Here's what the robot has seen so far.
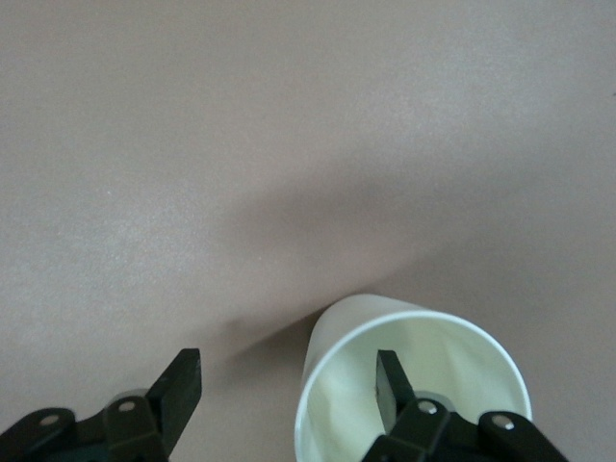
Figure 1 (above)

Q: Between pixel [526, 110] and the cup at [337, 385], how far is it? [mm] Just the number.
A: 186
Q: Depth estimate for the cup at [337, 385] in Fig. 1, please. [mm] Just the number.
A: 199
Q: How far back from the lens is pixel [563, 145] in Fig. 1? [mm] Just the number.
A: 211
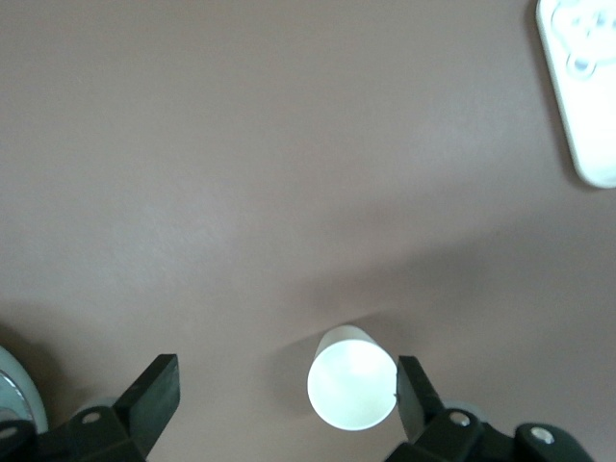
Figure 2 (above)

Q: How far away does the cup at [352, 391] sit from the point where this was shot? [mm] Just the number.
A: 314
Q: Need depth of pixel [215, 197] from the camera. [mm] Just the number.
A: 385
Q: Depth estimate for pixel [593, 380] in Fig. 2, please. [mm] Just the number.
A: 402
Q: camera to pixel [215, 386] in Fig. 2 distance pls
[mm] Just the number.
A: 390
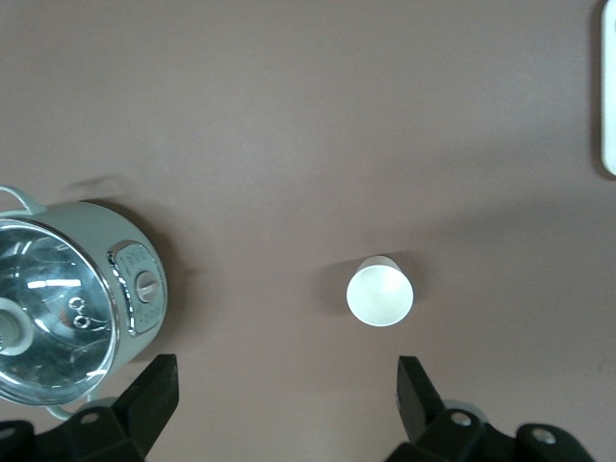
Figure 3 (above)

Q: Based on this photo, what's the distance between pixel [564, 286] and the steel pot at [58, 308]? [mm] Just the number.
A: 670
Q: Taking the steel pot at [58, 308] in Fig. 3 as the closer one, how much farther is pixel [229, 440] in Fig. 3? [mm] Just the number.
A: 123
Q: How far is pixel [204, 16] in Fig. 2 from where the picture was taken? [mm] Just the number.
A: 380
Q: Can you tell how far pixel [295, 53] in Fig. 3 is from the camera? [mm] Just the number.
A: 476
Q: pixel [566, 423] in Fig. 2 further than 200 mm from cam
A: Yes
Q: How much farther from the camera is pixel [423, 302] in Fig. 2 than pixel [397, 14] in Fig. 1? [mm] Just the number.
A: 194
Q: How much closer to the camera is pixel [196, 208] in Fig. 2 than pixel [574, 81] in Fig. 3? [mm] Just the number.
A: 61
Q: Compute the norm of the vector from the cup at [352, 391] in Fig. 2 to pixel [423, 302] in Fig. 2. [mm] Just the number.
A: 131
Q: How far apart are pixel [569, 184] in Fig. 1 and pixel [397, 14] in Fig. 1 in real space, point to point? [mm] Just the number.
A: 136
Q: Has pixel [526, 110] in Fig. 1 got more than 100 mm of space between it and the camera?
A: Yes
